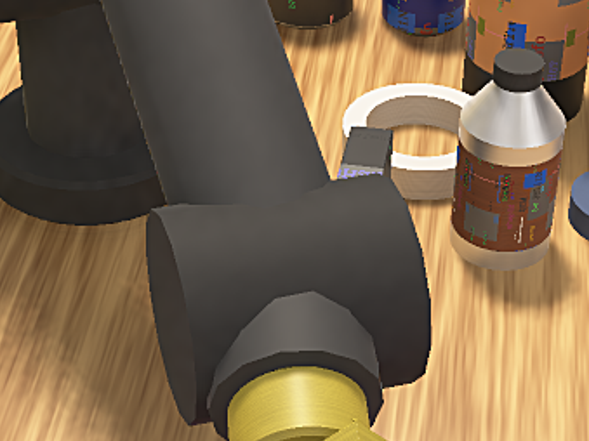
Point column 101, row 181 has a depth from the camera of 108.7 centimetres.
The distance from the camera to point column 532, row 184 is 103.7 centimetres.
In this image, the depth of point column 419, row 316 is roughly 82.4 centimetres.
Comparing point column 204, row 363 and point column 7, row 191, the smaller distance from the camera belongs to point column 204, row 363.
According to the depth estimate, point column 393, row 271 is 81.9 centimetres from the camera.
